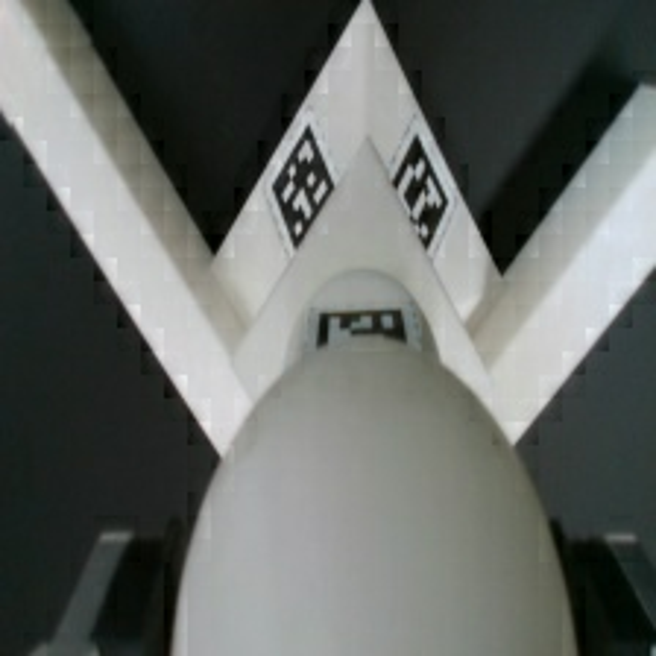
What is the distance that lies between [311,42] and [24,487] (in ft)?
0.59

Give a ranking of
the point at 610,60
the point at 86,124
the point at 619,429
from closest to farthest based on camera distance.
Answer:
the point at 86,124 < the point at 610,60 < the point at 619,429

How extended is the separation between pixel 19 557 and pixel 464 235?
0.752 feet

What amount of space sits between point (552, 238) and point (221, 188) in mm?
132

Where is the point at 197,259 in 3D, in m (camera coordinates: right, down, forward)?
(-0.053, -0.014, 0.181)

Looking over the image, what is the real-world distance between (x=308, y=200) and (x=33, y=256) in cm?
12.3

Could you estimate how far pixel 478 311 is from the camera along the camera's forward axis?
0.19m

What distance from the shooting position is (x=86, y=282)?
201 mm

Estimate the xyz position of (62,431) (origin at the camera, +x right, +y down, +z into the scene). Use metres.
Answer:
(-0.125, 0.028, 0.215)

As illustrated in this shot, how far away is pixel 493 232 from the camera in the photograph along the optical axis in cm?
19.2

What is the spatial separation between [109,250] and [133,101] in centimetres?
4.1

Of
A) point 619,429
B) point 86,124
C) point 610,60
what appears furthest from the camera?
point 619,429

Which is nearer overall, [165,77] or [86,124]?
[86,124]

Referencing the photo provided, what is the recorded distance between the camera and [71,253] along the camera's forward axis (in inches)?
7.81

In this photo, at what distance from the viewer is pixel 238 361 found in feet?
0.45

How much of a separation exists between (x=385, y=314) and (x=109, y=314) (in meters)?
0.14

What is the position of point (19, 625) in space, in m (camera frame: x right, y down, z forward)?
(-0.162, 0.088, 0.238)

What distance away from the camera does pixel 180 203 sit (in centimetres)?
18.9

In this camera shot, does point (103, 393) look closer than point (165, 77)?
No

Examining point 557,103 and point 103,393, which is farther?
point 103,393

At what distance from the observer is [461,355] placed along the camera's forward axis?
13.5cm

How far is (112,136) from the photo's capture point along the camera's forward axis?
0.543 feet

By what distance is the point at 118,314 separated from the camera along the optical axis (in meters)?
0.20
